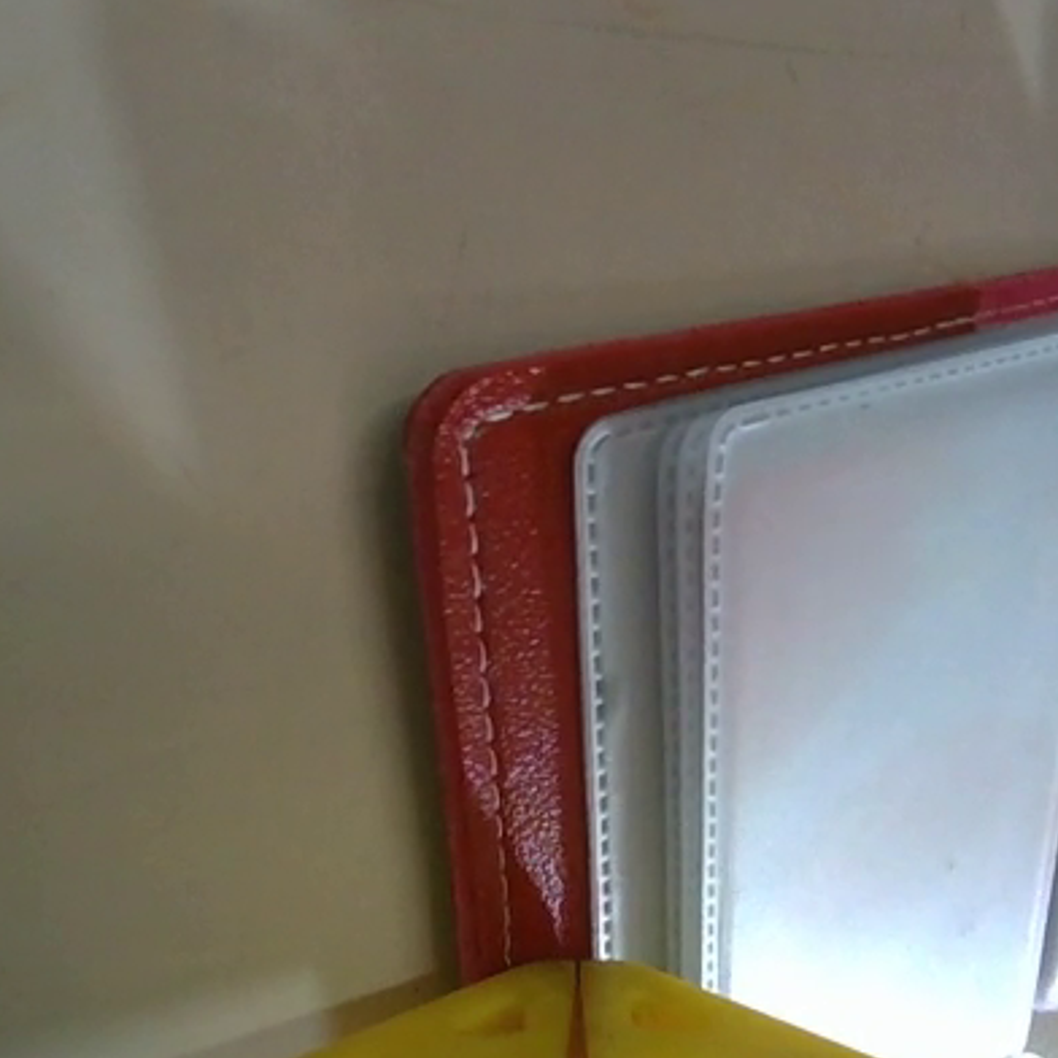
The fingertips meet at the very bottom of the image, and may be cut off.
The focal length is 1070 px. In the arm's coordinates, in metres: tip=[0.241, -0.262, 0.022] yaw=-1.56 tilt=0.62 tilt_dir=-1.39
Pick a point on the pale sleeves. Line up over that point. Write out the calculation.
Pale sleeves: pixel (886, 673)
Spot straight below the gripper: (533, 971)
Gap right in the picture: about 0.031 m
Gap up in the picture: about 0.027 m
Picture right, in the arm's axes = (cos(yaw), sin(yaw)) = (cos(-1.56), sin(-1.56)) = (0.011, -1.000)
Picture up, in the arm's axes = (-sin(yaw), cos(yaw)) = (1.000, 0.011)
Move = gap right * picture right + gap up * picture up = 0.031 * (0.011, -1.000) + 0.027 * (1.000, 0.011) = (0.027, -0.031) m
Target = tip + move = (0.241, -0.262) + (0.027, -0.031) = (0.268, -0.293) m
Distance to move = sqrt(0.027^2 + (-0.031)^2) = 0.041 m
Lined up already (within 0.02 m)? 0.041 >= 0.02, so no
